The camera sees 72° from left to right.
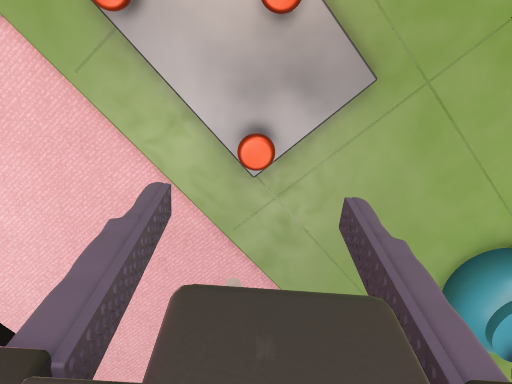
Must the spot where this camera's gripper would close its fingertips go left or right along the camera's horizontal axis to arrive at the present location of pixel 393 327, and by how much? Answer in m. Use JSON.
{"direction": "right", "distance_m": 0.017}

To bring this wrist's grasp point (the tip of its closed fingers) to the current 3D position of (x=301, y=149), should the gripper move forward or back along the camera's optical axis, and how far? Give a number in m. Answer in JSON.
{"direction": "forward", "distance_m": 0.123}

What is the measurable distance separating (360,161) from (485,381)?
9.18 inches

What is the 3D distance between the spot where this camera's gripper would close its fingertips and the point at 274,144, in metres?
0.116

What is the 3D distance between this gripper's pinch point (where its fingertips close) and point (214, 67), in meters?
0.131

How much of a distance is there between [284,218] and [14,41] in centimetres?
25.4

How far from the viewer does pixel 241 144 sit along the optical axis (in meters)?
0.254

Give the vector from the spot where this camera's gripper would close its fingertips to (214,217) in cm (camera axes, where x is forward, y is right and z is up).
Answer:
(14.8, -3.8, -1.6)

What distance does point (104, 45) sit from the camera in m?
0.260

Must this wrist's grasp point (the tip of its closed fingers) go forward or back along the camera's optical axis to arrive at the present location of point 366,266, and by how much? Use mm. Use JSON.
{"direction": "back", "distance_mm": 38}

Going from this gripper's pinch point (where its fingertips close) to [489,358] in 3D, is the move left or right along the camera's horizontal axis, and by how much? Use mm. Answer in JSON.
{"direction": "right", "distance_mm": 54}

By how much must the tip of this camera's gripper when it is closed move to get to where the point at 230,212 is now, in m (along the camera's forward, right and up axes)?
(0.146, -0.023, -0.012)

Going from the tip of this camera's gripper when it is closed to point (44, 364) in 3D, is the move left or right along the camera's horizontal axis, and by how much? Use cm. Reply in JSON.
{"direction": "left", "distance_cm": 4.3}

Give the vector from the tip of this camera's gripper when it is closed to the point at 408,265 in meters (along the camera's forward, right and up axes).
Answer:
(-0.053, 0.049, -0.017)

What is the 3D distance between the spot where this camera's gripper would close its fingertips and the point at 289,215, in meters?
0.151

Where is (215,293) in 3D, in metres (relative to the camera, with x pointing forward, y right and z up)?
(0.048, -0.005, -0.014)

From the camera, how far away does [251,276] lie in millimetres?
351

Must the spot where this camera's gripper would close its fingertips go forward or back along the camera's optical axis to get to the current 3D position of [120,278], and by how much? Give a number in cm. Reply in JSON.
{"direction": "back", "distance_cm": 6.6}

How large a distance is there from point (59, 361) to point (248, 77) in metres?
0.220

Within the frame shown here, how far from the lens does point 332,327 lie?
0.044 metres
